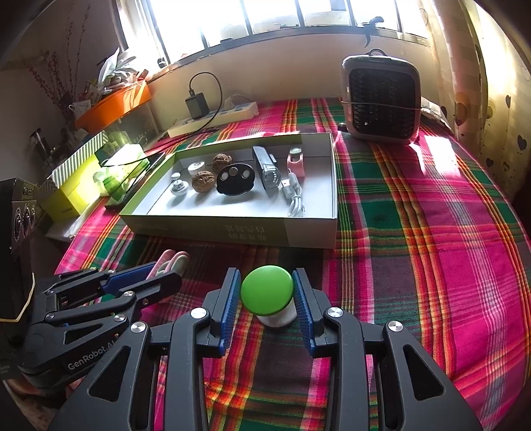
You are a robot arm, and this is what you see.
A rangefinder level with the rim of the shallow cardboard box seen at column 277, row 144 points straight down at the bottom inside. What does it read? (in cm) 3.6 centimeters
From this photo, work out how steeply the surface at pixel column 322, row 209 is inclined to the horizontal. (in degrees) 1°
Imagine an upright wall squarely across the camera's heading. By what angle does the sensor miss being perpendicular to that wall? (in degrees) 46°
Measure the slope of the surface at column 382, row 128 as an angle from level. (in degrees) 89°
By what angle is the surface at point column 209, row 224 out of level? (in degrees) 88°
